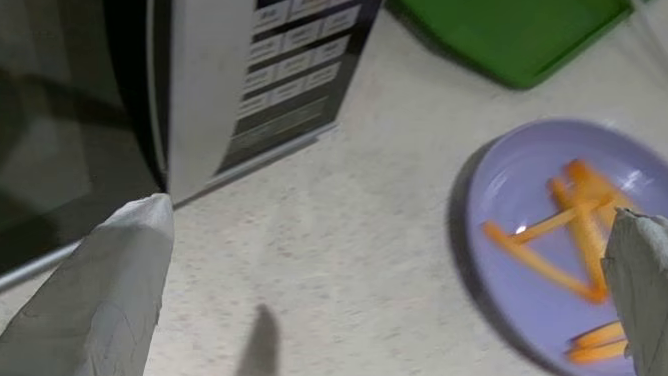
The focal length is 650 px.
**Using depth, how far is the spot at pixel 630,120 from the green tray located at 489,5, in millimetres?**
137 millimeters

**How far does the camera sit from the green tray located at 489,5, in millimetres?**
506 millimeters

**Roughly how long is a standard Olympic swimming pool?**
50 metres.

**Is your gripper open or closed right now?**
Open, fingers wide apart.

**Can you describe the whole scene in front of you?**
I'm looking down at a pale, speckled counter with a microwave-like appliance with a keypad at the upper left and a green plastic item at the top. On the right is a round purple dish holding several orange, fry-shaped pieces. My two gripper fingers, covered in a whitish wrapping, show at the left and right edges.

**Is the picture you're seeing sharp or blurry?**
It is somewhat blurry, and the labels on the keypad are hard to read.

**Are the camera and the spot at pixel 630,120 more than 1000 millimeters apart? Return a boolean.**
False

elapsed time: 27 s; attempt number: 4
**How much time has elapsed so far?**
27 seconds.

